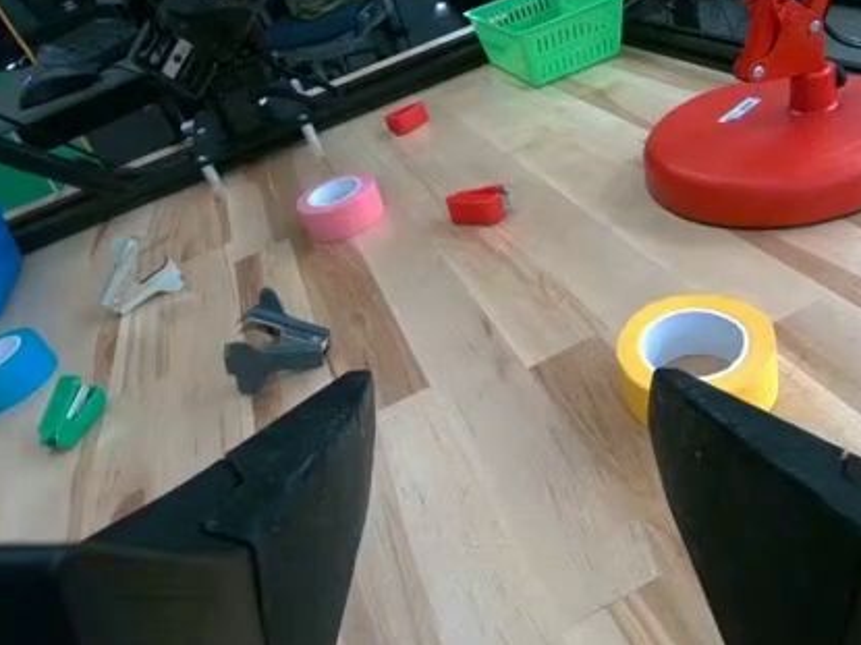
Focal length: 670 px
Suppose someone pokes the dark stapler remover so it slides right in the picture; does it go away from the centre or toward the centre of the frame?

Toward the centre

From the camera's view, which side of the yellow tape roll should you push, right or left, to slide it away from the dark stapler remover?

Left

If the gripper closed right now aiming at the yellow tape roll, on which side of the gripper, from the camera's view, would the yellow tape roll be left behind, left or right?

Right

